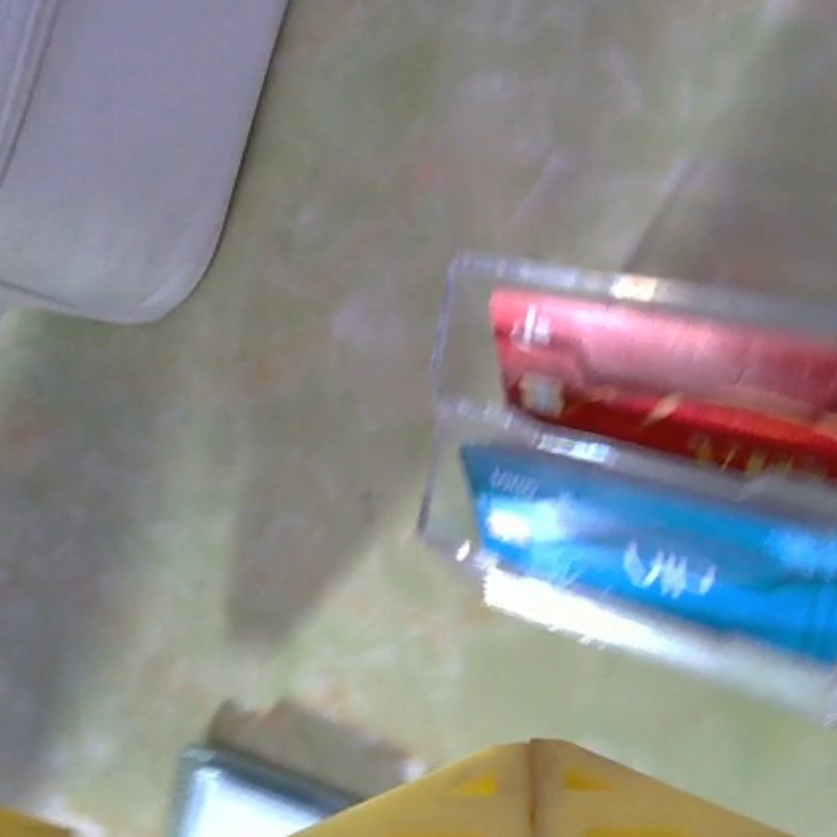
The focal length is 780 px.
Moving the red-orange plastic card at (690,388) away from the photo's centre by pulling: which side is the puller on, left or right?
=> Right
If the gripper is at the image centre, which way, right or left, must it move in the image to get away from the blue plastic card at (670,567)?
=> Left
